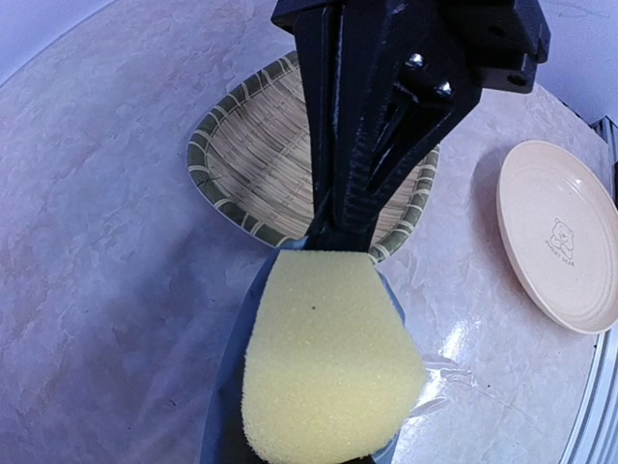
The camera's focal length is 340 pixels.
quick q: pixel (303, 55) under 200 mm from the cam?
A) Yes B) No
A) Yes
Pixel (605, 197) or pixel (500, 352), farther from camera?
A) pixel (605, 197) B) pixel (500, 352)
A) pixel (605, 197)
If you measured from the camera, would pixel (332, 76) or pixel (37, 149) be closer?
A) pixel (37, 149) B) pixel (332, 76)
B) pixel (332, 76)
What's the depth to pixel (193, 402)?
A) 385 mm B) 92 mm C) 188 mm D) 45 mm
C) 188 mm
